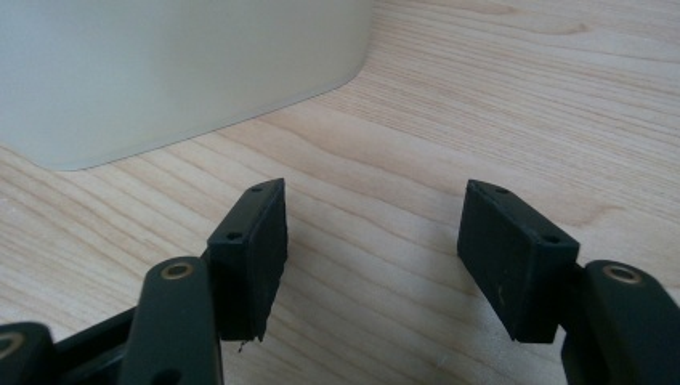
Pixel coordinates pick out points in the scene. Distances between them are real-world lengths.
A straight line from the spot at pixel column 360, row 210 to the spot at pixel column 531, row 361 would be 0.064 m long.
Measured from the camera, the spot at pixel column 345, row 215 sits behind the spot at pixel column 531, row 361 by 0.023 m.
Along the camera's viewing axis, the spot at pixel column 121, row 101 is 0.108 m out.
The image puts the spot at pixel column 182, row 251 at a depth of 0.111 m.
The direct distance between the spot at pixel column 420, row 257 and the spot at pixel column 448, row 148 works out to 0.044 m.
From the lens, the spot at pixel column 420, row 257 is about 0.108 m away.
